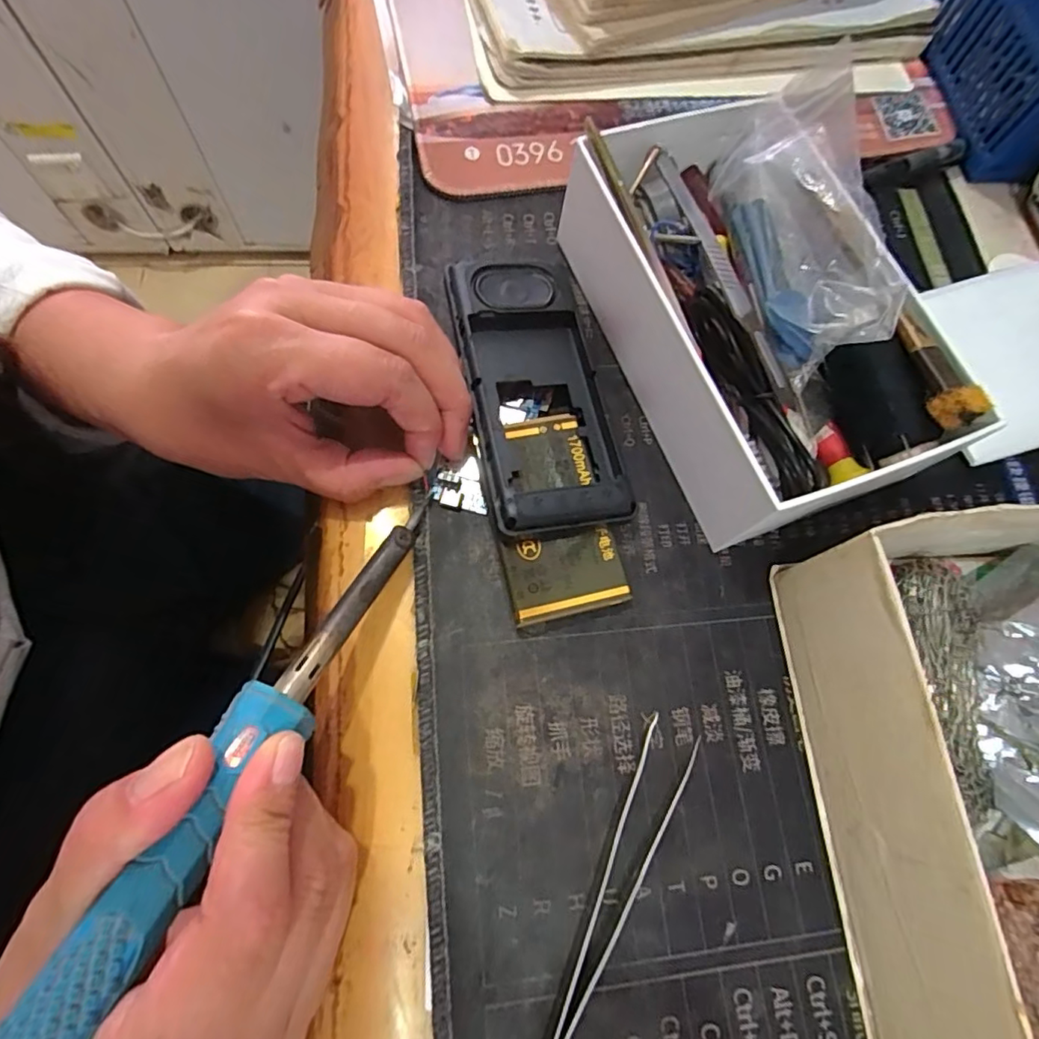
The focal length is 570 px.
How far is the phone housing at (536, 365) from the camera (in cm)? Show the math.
Edges: (515, 263), (565, 531)
Real span ≈ 11.1 cm
Apparent span = sqrt((565 - 515)^2 + (531 - 263)^2) = 273 px
Depth = focal length * real span / apparent span = 570 * 11.1 / 273 = 23.2 cm
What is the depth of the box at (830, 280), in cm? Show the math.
Edges: (675, 115), (848, 500)
Real span ≈ 16.8 cm
Apparent span = sqrt((848 - 675)^2 + (500 - 115)^2) = 422 px
Depth = focal length * real span / apparent span = 570 * 16.8 / 422 = 22.7 cm
